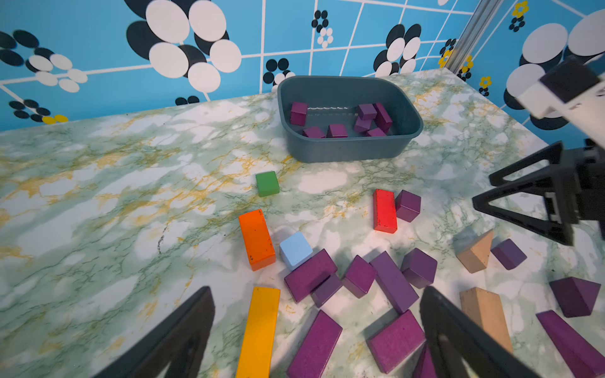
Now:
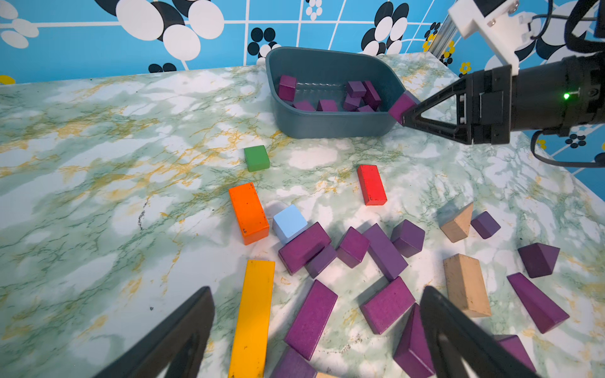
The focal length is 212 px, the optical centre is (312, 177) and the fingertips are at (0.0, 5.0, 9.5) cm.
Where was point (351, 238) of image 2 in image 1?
[357, 267]
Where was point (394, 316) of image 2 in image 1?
[402, 353]
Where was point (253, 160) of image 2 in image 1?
[262, 186]
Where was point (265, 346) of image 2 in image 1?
[268, 376]
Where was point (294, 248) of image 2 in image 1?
[299, 276]
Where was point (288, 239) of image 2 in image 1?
[294, 266]
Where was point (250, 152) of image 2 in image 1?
[261, 178]
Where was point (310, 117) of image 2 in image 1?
[318, 143]
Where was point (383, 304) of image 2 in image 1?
[391, 340]
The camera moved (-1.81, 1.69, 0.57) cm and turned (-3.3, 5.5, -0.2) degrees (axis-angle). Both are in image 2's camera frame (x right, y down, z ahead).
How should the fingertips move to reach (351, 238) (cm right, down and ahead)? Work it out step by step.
In image 1: (357, 267)
Lens distortion: small
With the camera's turn undone = (357, 267) rotated by (3.3, -5.5, 0.2) degrees = (335, 252)
Parallax in x = 335 - 351 = -16 px
Pixels from centre = 335 - 312 = 23 px
Depth = (focal length × move right - pixels from centre × move ahead) / parallax = (212 × (-1.81) - 23 × 0.57) / (-16) = (-383.72 - 13.11) / (-16) = -396.83 / (-16) = 24.8 cm
Right of the camera ≈ 4.5 cm
Down from the camera ≈ 6.7 cm
Offset = (right, down, depth) - fingertips = (4.5, 6.7, 24.8) - (0.0, 5.0, 9.5) = (4.5, 1.7, 15.3) cm
Would the fingertips close on that exact spot? no
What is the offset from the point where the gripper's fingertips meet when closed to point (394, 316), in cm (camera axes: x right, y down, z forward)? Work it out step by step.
In image 1: (402, 353)
Lens distortion: small
With the camera's turn undone = (402, 353) rotated by (3.3, -5.5, 0.2) degrees = (375, 328)
Parallax in x = 375 - 394 = -19 px
Pixels from centre = 375 - 312 = 63 px
Depth = (focal length × move right - pixels from centre × move ahead) / parallax = (212 × (-1.81) - 63 × 0.57) / (-19) = (-383.72 - 35.91) / (-19) = -419.63 / (-19) = 22.1 cm
Right of the camera ≈ 8.5 cm
Down from the camera ≈ 13.6 cm
Offset = (right, down, depth) - fingertips = (8.5, 13.6, 22.1) - (0.0, 5.0, 9.5) = (8.5, 8.6, 12.6) cm
Would the fingertips close on that exact spot? no
